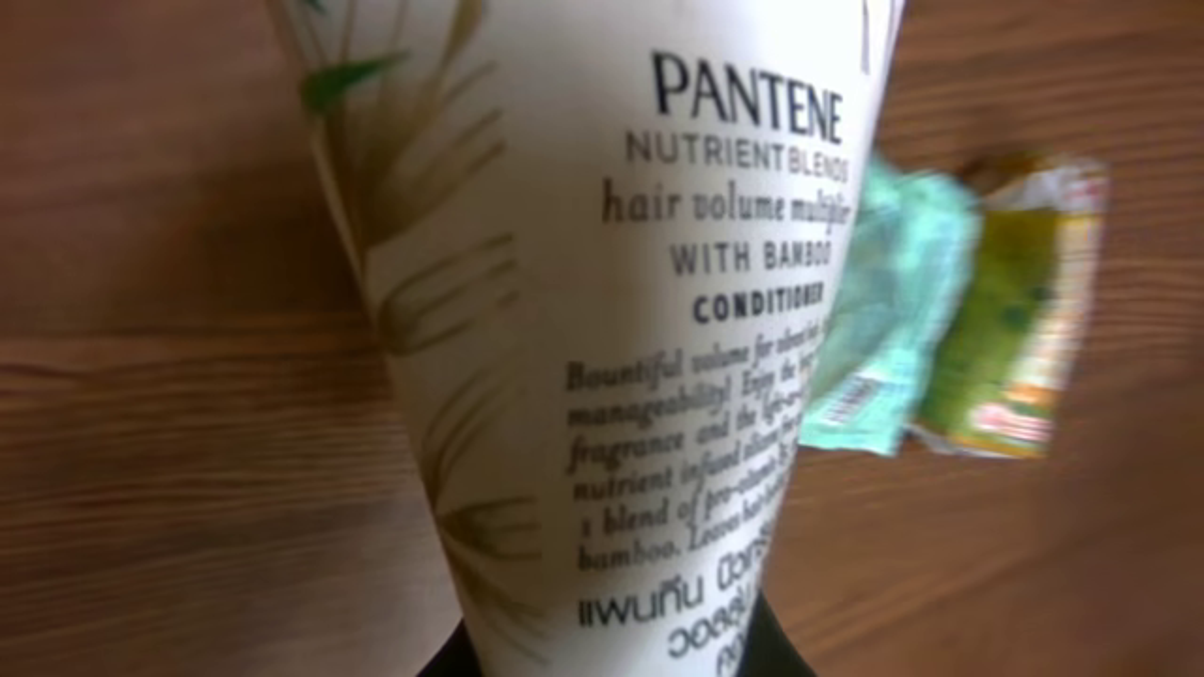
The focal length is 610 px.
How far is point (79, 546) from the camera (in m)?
0.201
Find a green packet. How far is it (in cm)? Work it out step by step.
Location: (1009, 346)
Endpoints: (981, 453), (1051, 156)
Span in the image = sqrt((1051 - 981)^2 + (453 - 156)^2) = 305 px
Real span ≈ 13.3 cm
Distance from the camera = focal length * real span / span in the image = 610 * 13.3 / 305 = 26.6 cm
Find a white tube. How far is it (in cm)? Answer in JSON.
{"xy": [591, 157], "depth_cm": 4.7}
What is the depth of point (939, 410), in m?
0.275
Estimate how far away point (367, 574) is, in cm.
23.3
